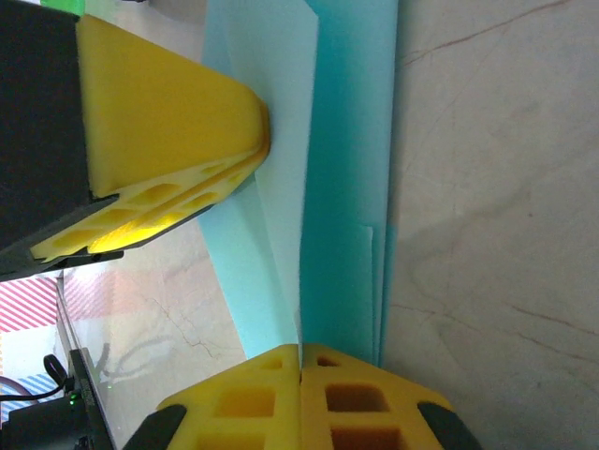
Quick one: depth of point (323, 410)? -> 0.062 m.
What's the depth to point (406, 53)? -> 0.077 m.
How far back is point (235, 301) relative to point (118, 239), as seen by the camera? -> 0.030 m.
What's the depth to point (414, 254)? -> 0.077 m.
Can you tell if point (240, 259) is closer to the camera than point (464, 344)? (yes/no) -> No.
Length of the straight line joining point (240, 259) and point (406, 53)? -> 0.085 m.
